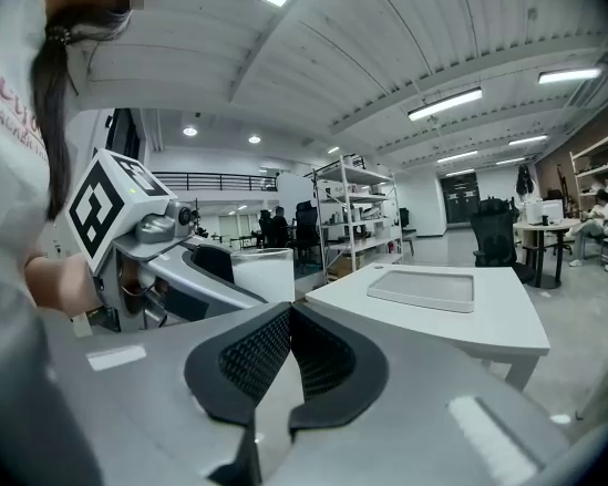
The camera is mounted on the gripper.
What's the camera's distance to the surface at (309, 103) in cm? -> 194 cm
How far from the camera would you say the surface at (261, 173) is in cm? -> 749 cm
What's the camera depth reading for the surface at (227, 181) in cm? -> 660 cm
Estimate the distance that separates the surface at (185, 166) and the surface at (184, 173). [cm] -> 33 cm
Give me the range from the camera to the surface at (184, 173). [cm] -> 546 cm
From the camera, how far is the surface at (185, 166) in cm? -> 550 cm
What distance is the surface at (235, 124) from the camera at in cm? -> 485 cm
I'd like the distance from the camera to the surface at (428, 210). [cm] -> 511 cm
